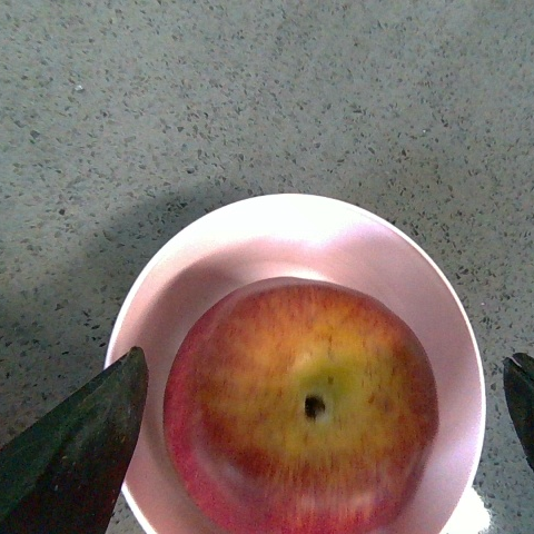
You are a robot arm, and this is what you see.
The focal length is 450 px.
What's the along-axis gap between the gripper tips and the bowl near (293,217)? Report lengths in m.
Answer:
0.055 meters
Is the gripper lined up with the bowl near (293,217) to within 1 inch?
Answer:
yes
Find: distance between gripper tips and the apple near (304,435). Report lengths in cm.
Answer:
1.5 centimeters
